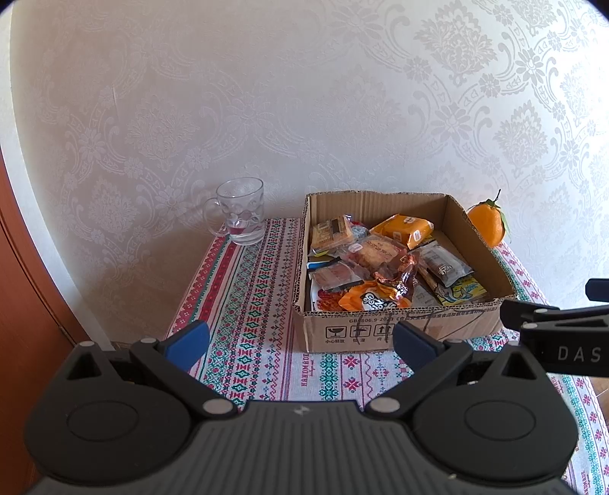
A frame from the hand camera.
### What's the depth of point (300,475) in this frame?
Its depth is about 4.1cm.

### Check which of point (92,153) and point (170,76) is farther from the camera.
It would be point (92,153).

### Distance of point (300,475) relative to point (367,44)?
It's about 49.4cm.

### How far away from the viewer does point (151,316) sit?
73.2cm or so.

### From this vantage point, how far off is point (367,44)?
Maybe 34.7cm.

